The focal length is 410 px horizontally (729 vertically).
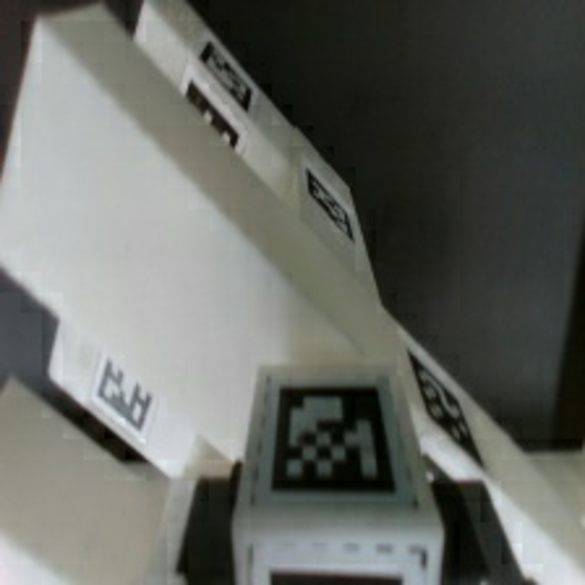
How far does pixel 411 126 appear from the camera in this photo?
18.3 centimetres

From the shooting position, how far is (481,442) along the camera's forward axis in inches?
4.32

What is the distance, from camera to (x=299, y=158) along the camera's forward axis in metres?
0.160

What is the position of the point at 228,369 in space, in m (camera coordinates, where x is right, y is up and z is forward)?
(-0.016, -0.011, 0.095)

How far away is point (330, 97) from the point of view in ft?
0.587

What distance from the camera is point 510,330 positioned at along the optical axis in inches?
8.21

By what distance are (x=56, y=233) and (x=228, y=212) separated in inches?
1.42

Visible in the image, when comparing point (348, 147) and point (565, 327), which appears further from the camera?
point (565, 327)

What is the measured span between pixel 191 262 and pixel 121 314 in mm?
17

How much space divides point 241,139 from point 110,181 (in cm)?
7.0

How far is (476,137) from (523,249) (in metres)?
0.042

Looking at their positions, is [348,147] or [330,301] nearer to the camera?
[330,301]

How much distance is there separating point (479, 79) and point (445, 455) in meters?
0.115

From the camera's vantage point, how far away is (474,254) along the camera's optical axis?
198 millimetres

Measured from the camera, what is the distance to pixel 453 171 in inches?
7.42

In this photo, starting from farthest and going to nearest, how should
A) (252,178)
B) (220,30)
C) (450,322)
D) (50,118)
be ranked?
(450,322)
(220,30)
(252,178)
(50,118)

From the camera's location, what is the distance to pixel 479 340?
0.687 ft

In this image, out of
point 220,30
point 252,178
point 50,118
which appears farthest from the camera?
point 220,30

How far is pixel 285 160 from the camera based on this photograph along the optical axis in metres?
0.152

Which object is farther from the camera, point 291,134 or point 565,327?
point 565,327

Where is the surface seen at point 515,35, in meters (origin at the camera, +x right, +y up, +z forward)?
(0.093, 0.060, 0.176)

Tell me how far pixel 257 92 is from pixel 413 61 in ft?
0.221

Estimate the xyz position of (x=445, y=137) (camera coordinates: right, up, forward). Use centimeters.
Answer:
(6.6, 3.8, 18.5)
